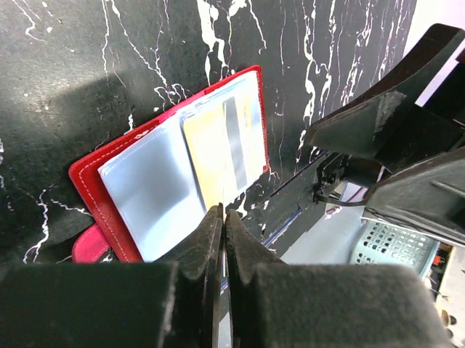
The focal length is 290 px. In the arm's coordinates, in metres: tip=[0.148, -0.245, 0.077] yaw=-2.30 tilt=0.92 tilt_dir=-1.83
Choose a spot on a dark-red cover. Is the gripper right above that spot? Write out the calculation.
Dark-red cover: at (84, 175)
Going straight down, the gripper lands at: (161, 180)
Error right in the image ≈ -0.043 m
Error up in the image ≈ 0.019 m
Image right, in the arm's axes = (cos(yaw), sin(yaw)) = (cos(-2.30), sin(-2.30)) = (-0.666, -0.746)
Image up, in the arm's axes = (-sin(yaw), cos(yaw)) = (0.746, -0.666)
Move = error right * image right + error up * image up = -0.043 * (-0.666, -0.746) + 0.019 * (0.746, -0.666) = (0.043, 0.019) m
Target = tip + move = (0.148, -0.245) + (0.043, 0.019) = (0.191, -0.226) m
Distance to move = sqrt(0.043^2 + 0.019^2) = 0.047 m
Lined up (within 0.02 m)? 0.047 >= 0.02, so no
